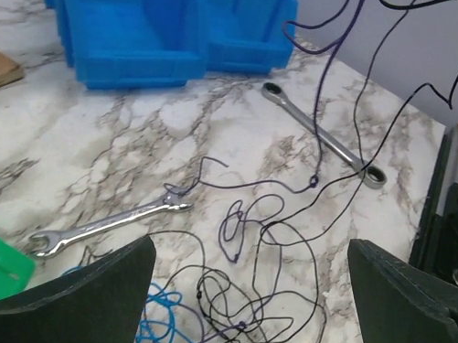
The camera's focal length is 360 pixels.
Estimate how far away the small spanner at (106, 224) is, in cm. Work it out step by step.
Physical size ~ 12.1 cm
Endpoints: (47, 243), (181, 202)
Size in pixels = sqrt((181 - 47)**2 + (243 - 202)**2) = 140 px
Distance from the camera = focal length * physical size / size in pixels = 360 * 12.1 / 140 = 31.1 cm
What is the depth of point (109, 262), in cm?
11.0
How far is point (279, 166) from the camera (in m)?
0.45
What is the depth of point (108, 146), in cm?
38.0
